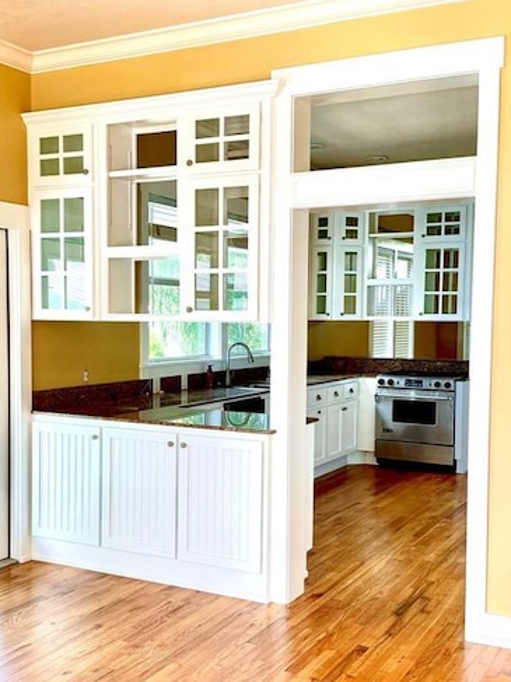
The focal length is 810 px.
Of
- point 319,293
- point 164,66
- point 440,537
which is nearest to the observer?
point 164,66

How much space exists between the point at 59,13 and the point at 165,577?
9.84ft

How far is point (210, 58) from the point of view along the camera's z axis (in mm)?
4307

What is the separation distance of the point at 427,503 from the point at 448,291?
2.10 m

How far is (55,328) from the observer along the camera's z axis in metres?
5.01

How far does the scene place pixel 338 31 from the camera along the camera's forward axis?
13.1 ft

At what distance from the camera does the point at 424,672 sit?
11.1ft

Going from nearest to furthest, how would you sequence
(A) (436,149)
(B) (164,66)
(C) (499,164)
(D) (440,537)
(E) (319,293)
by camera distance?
1. (C) (499,164)
2. (B) (164,66)
3. (D) (440,537)
4. (A) (436,149)
5. (E) (319,293)

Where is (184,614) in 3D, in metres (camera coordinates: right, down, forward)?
(-0.36, 1.35, 3.97)

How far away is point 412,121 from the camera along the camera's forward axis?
5683 mm

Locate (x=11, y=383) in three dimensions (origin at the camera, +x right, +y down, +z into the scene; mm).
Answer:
(-1432, 247, 4700)

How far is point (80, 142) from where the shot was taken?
4.59 meters

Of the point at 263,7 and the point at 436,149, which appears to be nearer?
the point at 263,7

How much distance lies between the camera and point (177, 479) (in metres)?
4.35

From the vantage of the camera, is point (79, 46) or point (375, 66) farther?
point (79, 46)

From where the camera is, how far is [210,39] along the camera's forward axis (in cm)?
428

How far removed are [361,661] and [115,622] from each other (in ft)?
3.90

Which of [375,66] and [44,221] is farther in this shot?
[44,221]

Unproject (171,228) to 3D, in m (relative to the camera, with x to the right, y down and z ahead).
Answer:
(-0.48, -0.63, 4.60)

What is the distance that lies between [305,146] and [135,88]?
3.44 feet

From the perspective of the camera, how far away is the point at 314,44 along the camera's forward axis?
404cm

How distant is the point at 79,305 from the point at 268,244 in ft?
4.09

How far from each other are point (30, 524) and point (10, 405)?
2.42 feet
